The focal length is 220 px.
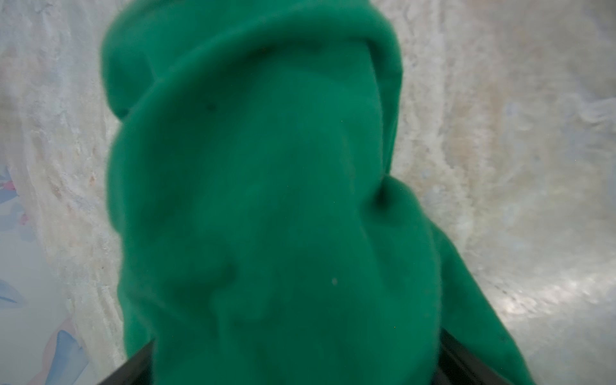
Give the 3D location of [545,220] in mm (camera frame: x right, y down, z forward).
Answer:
(88, 8, 79)

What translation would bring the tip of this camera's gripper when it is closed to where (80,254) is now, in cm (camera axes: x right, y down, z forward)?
(-22.3, 0.4, 12.2)

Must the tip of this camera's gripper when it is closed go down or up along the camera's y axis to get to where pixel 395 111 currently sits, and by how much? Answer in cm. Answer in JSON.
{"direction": "up", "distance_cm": 8.5}

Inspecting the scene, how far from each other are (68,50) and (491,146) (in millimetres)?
297

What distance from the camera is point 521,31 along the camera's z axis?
75 mm

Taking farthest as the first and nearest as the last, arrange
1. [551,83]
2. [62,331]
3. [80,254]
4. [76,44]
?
[62,331]
[80,254]
[76,44]
[551,83]

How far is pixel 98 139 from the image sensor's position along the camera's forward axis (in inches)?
7.00

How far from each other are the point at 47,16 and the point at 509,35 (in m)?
0.32

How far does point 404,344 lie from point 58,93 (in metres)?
0.31

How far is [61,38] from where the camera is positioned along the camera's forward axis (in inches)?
7.05

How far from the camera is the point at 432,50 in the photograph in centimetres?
8.5

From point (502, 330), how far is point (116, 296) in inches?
11.08

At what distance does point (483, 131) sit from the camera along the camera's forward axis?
8.2cm

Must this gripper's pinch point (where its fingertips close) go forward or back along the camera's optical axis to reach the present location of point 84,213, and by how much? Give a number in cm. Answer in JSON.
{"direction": "forward", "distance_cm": 10.8}

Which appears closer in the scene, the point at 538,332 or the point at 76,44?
the point at 538,332

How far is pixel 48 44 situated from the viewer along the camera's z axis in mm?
187

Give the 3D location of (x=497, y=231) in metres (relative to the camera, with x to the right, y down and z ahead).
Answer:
(0.076, 0.013, 0.085)

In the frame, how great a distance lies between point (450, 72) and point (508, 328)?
0.321 feet

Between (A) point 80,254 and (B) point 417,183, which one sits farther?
(A) point 80,254

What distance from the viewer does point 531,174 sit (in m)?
0.08

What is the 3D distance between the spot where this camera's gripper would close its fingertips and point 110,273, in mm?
208

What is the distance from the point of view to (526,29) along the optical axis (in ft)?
0.24

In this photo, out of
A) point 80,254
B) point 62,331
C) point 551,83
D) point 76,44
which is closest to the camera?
point 551,83

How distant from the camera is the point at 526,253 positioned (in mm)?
82

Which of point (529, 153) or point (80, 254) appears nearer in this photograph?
point (529, 153)

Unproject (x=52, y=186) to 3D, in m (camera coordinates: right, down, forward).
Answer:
(-0.256, -0.010, 0.219)

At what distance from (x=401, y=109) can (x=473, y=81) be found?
0.083 feet
